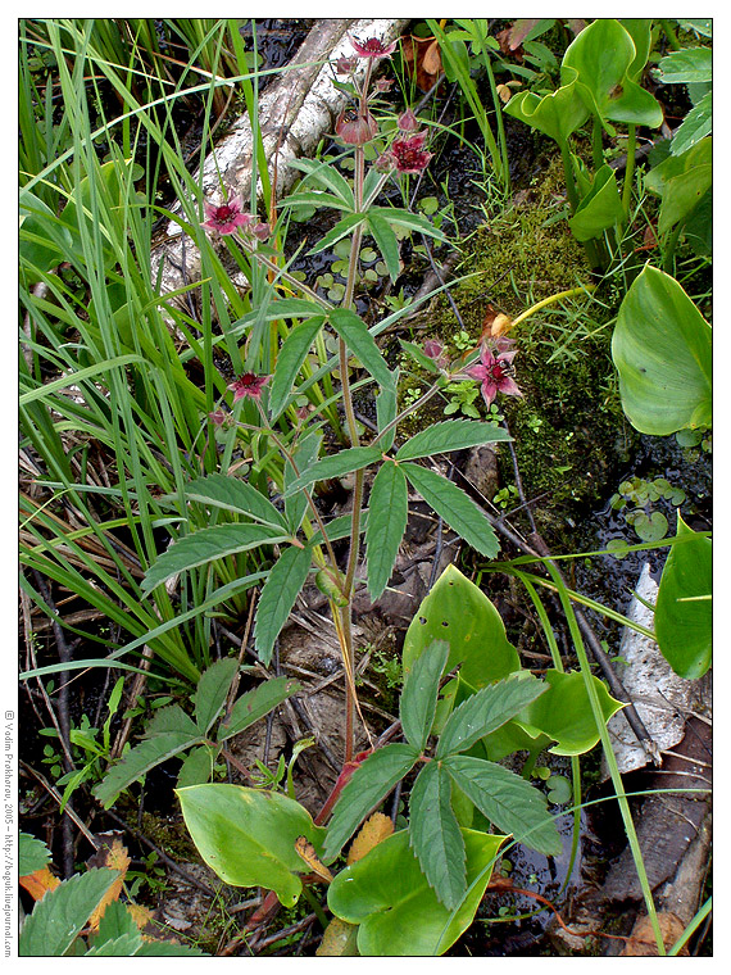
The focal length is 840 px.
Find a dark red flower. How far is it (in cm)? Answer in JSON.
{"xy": [495, 373], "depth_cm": 37.9}
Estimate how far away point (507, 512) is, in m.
0.575
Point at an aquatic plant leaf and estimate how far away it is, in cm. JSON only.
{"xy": [408, 897], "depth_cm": 41.0}
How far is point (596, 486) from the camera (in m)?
0.588
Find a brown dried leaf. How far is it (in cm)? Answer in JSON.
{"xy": [109, 862], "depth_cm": 44.4}
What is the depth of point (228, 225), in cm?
37.2
